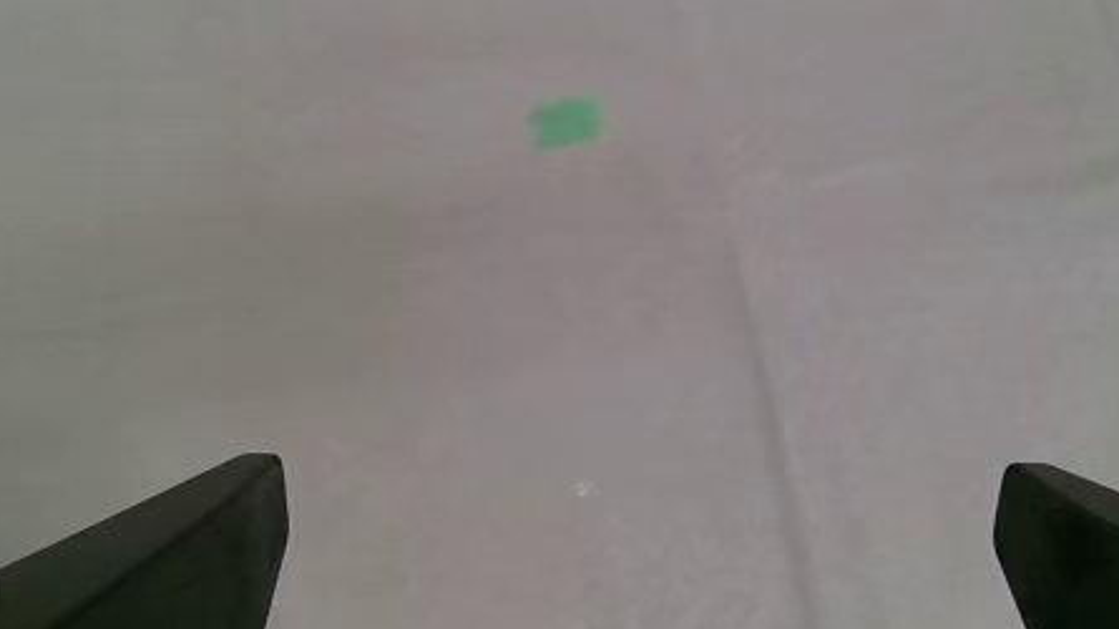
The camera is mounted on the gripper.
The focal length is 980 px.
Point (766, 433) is zero centimetres above the table.
